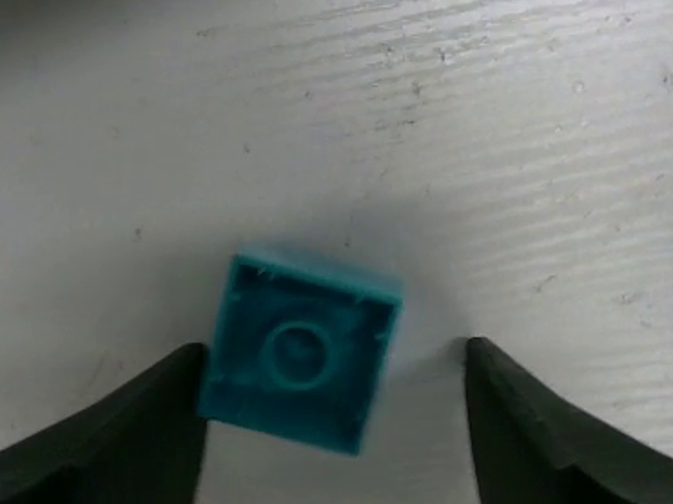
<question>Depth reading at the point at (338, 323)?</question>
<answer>Seen from the camera, the point at (338, 323) lies at a depth of 13.2 cm.</answer>
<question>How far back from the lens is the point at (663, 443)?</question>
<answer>Along the camera's viewing axis, the point at (663, 443) is 15.2 cm out.</answer>
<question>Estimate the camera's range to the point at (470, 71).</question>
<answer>Measured from the camera, the point at (470, 71) is 14.3 cm away.</answer>
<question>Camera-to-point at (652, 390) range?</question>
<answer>The camera's distance to the point at (652, 390) comes out to 15.0 cm.</answer>
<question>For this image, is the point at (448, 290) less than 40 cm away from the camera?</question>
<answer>Yep.</answer>
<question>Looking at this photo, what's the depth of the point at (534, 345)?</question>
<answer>By my estimate, the point at (534, 345) is 15.1 cm from the camera.</answer>
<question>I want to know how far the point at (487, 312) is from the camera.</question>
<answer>The point at (487, 312) is at a depth of 15.0 cm.</answer>
